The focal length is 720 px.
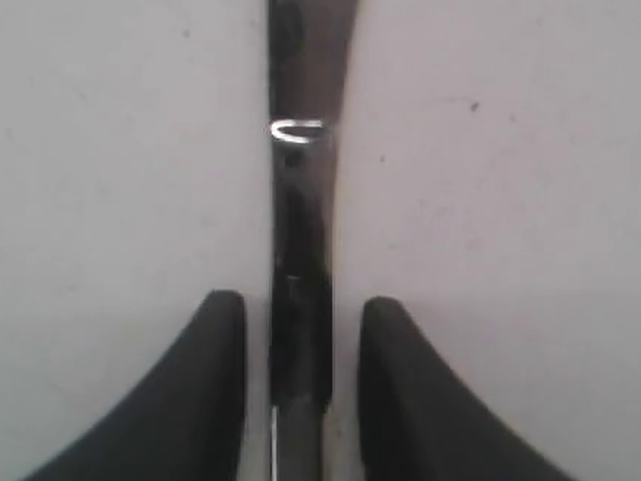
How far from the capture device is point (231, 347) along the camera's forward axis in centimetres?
11.3

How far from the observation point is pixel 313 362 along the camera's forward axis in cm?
12.5

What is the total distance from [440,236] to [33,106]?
0.074 metres

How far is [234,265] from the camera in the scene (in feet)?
0.421

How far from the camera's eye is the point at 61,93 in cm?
12.3

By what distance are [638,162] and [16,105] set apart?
110 mm

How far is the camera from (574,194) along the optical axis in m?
0.131

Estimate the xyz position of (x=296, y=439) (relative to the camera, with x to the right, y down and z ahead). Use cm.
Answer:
(-0.4, 3.4, 12.7)

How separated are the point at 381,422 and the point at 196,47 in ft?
0.224

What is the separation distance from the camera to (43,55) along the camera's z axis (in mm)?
121

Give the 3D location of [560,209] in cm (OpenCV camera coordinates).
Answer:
(4.3, -0.6, 13.1)

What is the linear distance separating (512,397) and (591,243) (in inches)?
1.25

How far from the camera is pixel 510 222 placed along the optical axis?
0.131 m

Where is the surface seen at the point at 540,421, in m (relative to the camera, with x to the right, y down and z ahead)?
(0.041, 0.033, 0.138)

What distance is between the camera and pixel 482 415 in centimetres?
9.4

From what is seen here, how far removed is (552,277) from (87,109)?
3.45 inches

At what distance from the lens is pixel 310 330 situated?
125 mm

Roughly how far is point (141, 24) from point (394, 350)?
0.225 feet
